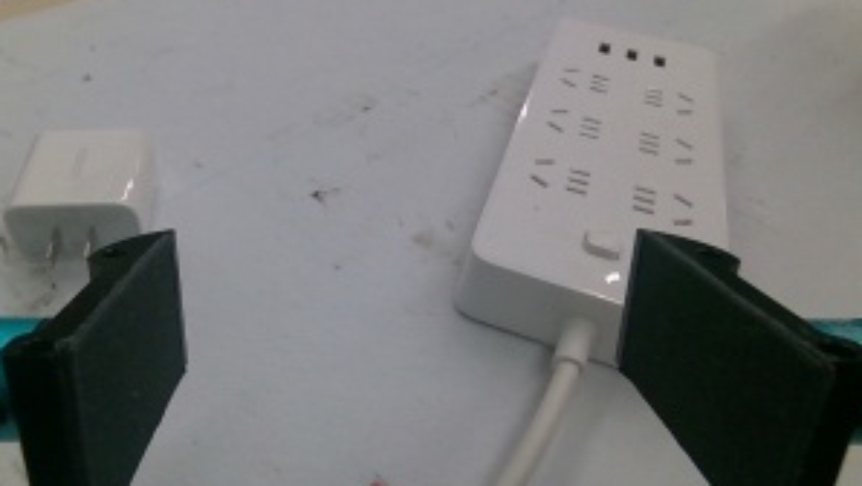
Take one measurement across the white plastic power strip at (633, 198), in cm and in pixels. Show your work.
Actual size ≈ 8.5 cm
Opposite edges: (506, 156), (725, 229)
Apparent size = √((725 − 506)² + (229 − 156)²) = 231 px
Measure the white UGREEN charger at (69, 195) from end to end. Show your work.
Actual size ≈ 4.8 cm
Opposite edges: (13, 195), (151, 195)
Apparent size = 151 − 13 = 138 px
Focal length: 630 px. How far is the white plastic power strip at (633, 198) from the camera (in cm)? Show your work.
Depth = focal length × actual size / apparent size = 630 × 8.5 / 231 = 23.2 cm
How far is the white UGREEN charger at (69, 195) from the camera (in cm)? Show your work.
Depth = focal length × actual size / apparent size = 630 × 4.8 / 138 = 21.9 cm
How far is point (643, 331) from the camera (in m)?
0.10
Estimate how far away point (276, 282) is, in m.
0.24
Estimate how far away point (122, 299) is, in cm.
8.0
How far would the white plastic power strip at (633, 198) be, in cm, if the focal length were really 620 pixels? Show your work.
Depth = focal length × actual size / apparent size = 620 × 8.5 / 231 = 22.8 cm
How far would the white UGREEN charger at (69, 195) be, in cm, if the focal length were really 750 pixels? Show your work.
Depth = focal length × actual size / apparent size = 750 × 4.8 / 138 = 26.1 cm
